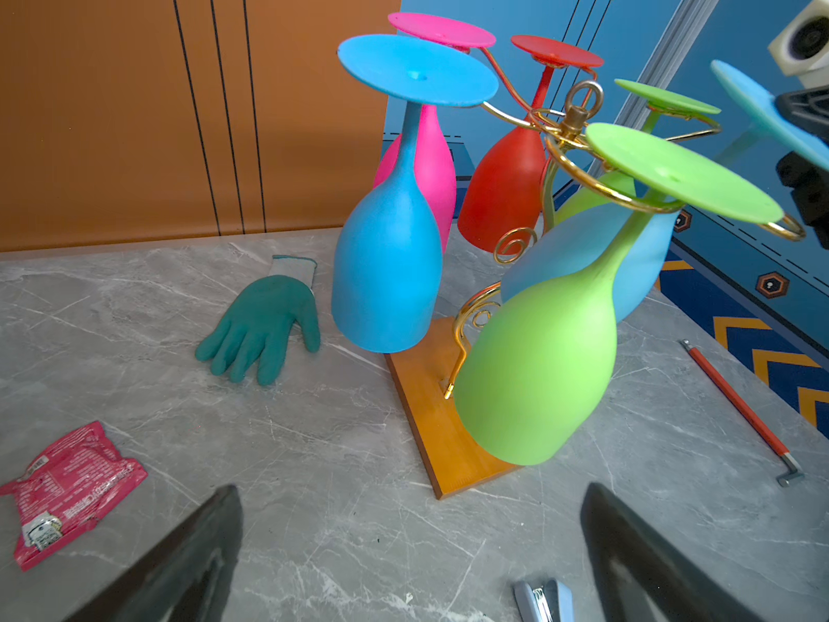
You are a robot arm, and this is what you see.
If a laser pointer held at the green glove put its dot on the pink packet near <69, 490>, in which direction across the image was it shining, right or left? left
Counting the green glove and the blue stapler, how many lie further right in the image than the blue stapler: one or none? none
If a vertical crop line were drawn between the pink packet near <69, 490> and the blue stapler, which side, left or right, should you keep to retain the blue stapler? right
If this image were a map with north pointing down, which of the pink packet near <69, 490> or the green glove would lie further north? the pink packet
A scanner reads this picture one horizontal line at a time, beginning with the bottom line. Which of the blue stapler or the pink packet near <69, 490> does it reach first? the blue stapler
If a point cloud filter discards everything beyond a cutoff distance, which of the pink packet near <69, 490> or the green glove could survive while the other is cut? the pink packet
